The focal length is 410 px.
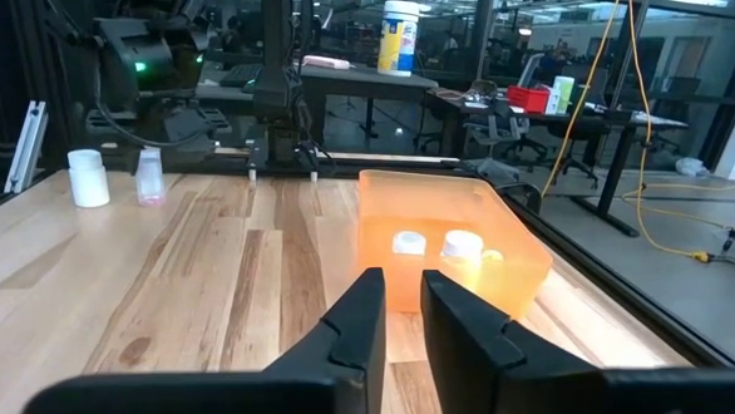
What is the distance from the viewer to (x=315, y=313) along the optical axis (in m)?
0.38

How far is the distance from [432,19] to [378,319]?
12.105 ft

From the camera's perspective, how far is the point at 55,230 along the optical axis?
478mm

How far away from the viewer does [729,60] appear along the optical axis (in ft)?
12.41

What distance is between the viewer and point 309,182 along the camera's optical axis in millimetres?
723

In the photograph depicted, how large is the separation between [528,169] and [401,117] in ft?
4.01

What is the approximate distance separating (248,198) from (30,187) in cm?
31.0

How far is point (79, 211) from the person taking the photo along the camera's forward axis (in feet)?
1.75

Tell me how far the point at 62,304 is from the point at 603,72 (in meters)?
4.03

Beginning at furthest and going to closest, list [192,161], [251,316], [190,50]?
[192,161]
[190,50]
[251,316]

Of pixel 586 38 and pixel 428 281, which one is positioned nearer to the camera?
pixel 428 281

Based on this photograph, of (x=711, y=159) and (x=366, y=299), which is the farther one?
(x=711, y=159)

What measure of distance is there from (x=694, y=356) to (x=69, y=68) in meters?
0.88

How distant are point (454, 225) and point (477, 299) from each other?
1.745 feet

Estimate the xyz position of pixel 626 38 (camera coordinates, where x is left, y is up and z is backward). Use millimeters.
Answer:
(-2216, 1443, -3461)

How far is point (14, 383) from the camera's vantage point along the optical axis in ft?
0.90

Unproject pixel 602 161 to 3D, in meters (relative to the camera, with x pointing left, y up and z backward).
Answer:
(-2.130, 0.414, -3.659)

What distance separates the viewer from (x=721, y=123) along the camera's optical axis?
12.992ft

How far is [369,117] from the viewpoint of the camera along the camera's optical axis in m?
3.39

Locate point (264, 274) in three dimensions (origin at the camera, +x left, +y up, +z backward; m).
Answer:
(0.111, -0.072, -0.436)

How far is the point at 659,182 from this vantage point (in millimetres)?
3927

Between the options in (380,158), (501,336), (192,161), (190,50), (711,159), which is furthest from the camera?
(711,159)

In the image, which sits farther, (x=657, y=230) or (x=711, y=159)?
(x=711, y=159)
